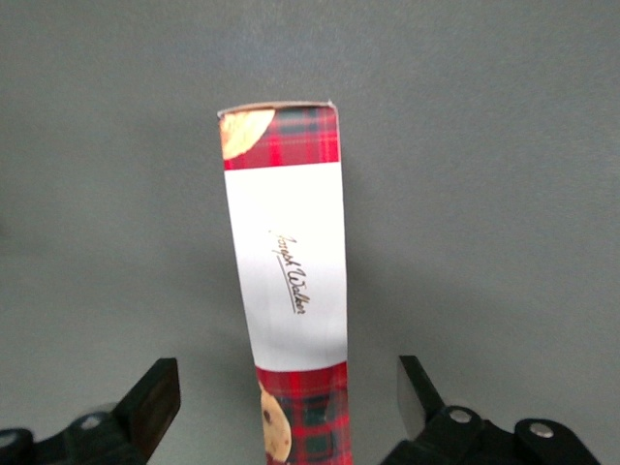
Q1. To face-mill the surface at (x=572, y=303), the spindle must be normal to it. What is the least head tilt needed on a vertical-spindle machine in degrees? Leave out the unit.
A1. 0

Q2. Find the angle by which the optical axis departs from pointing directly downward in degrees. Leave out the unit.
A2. 13

